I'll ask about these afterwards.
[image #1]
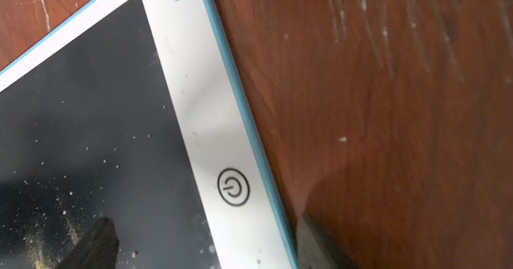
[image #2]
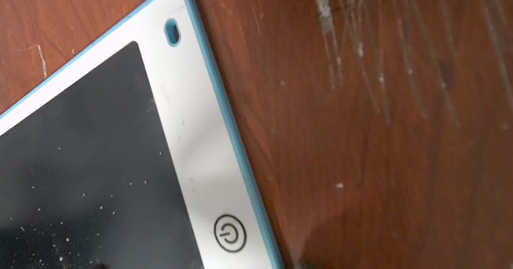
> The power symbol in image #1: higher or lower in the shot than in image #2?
Higher
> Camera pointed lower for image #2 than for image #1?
No
